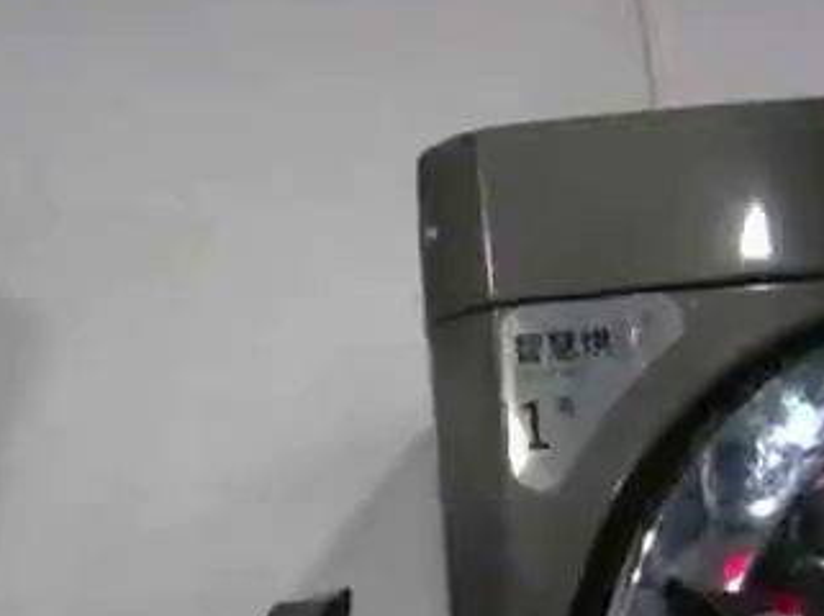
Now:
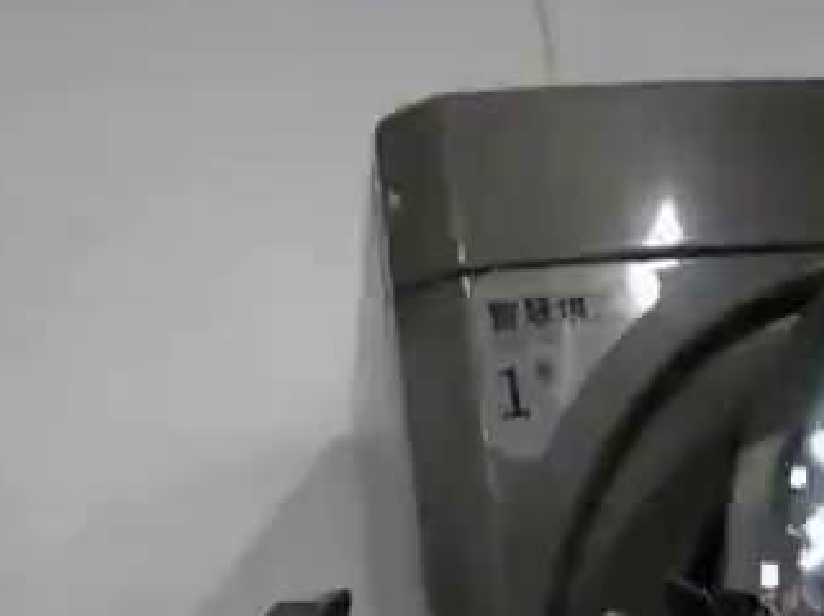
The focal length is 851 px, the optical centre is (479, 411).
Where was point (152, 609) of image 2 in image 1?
[252, 590]
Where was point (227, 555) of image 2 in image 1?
[320, 541]
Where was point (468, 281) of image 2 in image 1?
[496, 314]
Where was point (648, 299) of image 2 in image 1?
[683, 330]
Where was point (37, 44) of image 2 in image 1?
[150, 56]
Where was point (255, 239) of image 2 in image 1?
[348, 237]
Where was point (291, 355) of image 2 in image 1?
[381, 349]
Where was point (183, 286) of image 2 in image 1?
[281, 283]
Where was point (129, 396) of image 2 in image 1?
[232, 389]
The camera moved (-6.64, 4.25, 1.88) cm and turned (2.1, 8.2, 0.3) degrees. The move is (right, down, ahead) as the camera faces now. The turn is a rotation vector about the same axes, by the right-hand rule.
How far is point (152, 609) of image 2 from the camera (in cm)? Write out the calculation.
Match in image 1: (252, 590)
Lens distortion: small
With the camera's turn undone = (252, 590) rotated by (-2.1, -8.2, -0.3) degrees = (114, 635)
Disparity in x = 114 - 152 = -38 px
Pixels from centre = 114 - 479 = -365 px
Depth = (focal length × move right - pixels from centre × move ahead) / disparity = (851 × (-6.64) - (-365) × 1.88) / (-38) = (-5650.64 - (-686.2)) / (-38) = -4964.44 / (-38) = 130.6 cm
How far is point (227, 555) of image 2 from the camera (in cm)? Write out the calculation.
Match in image 1: (320, 541)
Lens distortion: small
With the camera's turn undone = (320, 541) rotated by (-2.1, -8.2, -0.3) degrees = (189, 580)
Disparity in x = 189 - 227 = -38 px
Pixels from centre = 189 - 479 = -290 px
Depth = (focal length × move right - pixels from centre × move ahead) / disparity = (851 × (-6.64) - (-290) × 1.88) / (-38) = (-5650.64 - (-545.2)) / (-38) = -5105.44 / (-38) = 134.4 cm
